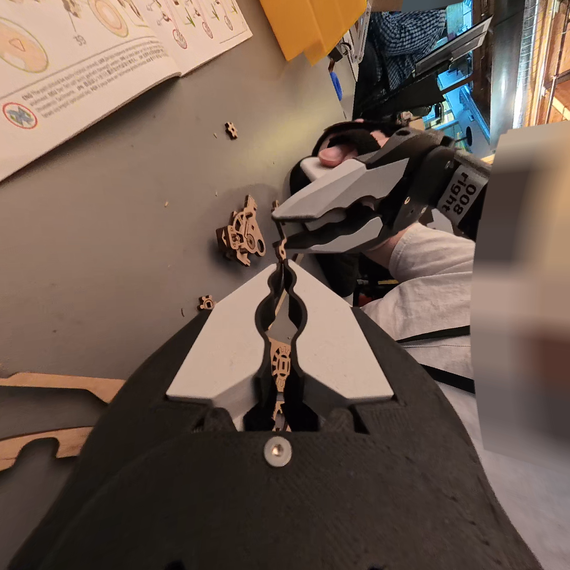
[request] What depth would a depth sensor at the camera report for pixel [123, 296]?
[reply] About 10.4 centimetres
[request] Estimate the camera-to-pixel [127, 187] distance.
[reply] About 11.4 centimetres
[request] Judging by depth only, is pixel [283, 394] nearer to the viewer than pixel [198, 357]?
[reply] No
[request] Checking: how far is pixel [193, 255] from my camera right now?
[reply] About 14.0 centimetres
